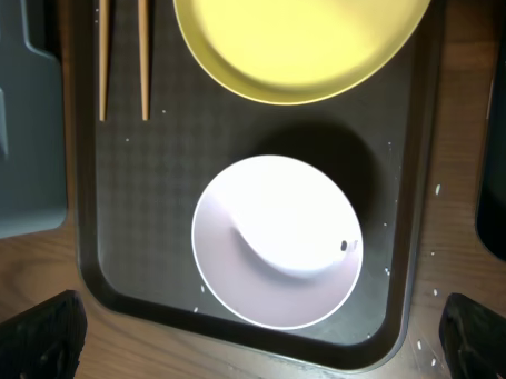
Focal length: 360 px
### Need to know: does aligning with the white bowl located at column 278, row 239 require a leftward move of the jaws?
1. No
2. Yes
1

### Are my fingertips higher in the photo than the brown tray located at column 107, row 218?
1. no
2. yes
1

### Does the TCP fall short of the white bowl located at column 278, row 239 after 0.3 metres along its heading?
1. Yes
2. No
2

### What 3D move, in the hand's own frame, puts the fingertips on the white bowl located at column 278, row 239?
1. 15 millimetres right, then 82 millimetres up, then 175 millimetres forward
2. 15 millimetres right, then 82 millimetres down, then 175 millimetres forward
2

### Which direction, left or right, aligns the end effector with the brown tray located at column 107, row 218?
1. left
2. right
1

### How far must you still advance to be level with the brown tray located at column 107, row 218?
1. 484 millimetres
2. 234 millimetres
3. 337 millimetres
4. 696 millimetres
2

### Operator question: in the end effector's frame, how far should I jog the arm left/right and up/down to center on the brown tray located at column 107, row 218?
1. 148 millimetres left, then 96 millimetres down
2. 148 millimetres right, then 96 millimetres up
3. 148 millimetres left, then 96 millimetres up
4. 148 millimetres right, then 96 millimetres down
1

